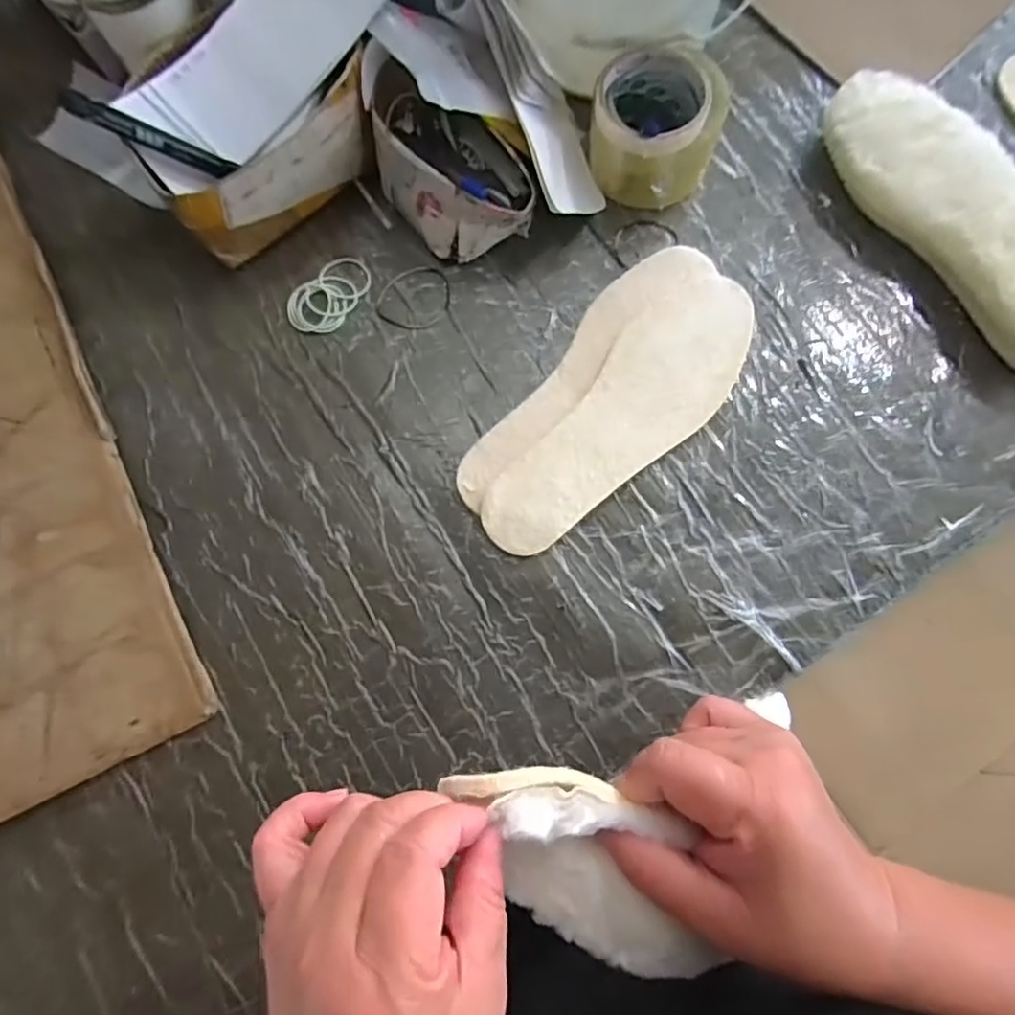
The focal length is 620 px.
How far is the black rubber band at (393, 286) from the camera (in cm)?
52.6
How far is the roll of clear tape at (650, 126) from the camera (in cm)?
50.2
